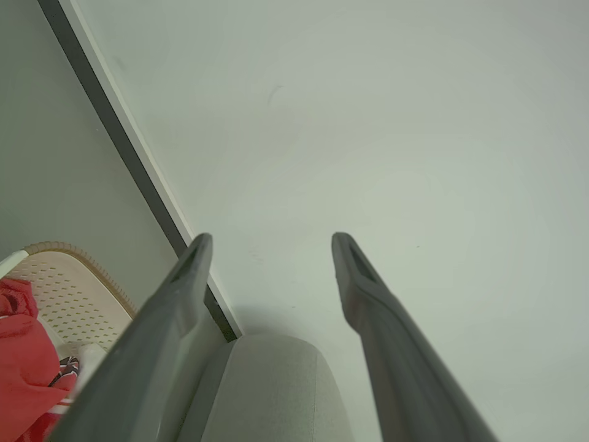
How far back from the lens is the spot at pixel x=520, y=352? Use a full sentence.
From the viewpoint of this photo, the spot at pixel x=520, y=352 is 33.4 in away.
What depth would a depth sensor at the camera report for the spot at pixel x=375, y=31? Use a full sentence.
Measured from the camera, the spot at pixel x=375, y=31 is 18.8 in away.
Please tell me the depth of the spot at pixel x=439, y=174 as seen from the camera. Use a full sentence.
The depth of the spot at pixel x=439, y=174 is 23.5 in.
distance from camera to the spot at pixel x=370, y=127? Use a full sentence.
The spot at pixel x=370, y=127 sits 22.0 in from the camera.
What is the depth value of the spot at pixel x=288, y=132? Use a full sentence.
The spot at pixel x=288, y=132 sits 22.3 in from the camera.
